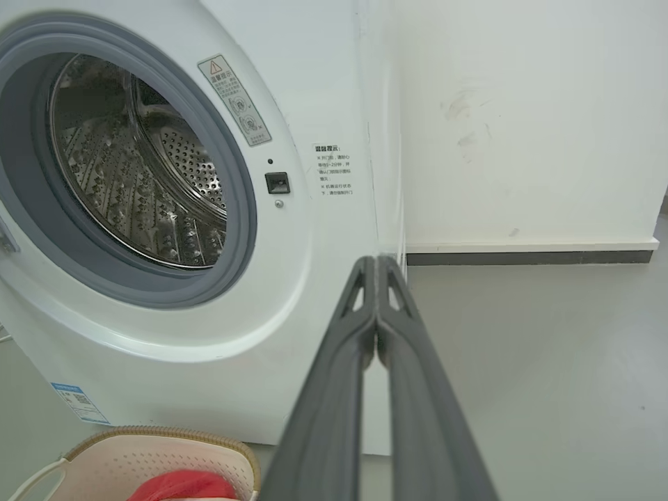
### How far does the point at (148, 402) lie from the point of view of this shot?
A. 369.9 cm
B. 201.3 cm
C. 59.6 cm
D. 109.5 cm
C.

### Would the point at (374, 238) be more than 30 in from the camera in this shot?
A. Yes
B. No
B.

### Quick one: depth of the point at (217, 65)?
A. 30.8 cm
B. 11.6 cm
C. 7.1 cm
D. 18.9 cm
A.

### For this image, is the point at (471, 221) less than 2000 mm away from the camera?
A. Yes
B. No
A.

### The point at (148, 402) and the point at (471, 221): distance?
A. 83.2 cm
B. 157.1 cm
A.

